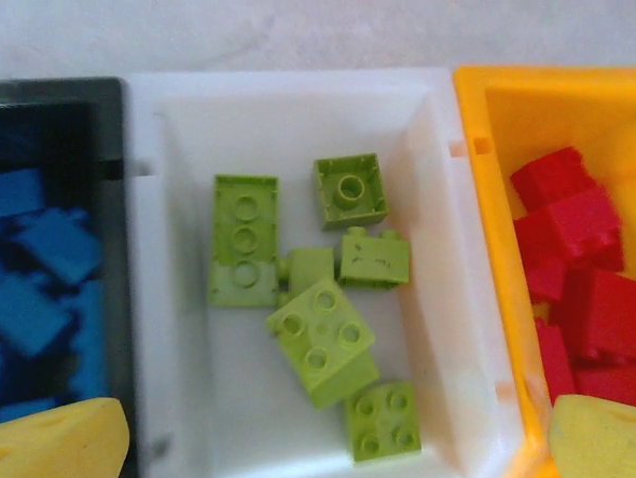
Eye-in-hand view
[INFO] the white bin near (448,163) relative offset (hand frame): right by 4.2 cm / up by 3.6 cm / forward by 8.8 cm
[INFO] the black bin near (112,163) separation from fingertips: 11.1 cm
[INFO] the orange bin near (498,216) from gripper fingertips: 9.8 cm
